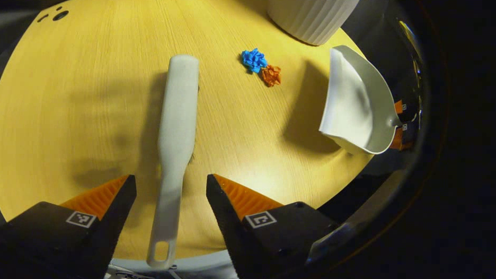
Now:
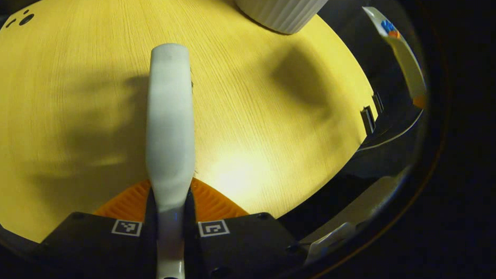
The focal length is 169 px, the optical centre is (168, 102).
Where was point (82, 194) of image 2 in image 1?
hidden
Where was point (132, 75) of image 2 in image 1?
hidden
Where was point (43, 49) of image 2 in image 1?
[81, 44]
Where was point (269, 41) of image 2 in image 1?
[300, 51]
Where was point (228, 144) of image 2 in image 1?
[266, 144]
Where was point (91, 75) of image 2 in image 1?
[136, 72]
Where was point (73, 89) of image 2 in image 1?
[117, 85]
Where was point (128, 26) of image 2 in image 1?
[171, 29]
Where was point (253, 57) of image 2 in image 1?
[285, 66]
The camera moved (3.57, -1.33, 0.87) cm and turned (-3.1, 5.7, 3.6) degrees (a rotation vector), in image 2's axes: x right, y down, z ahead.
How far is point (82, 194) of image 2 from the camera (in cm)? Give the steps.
In image 1: hidden, so can't triangulate
Depth by eye ~ 15.8 cm
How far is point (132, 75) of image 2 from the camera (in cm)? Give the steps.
In image 1: hidden, so can't triangulate
Depth by eye ~ 21.6 cm
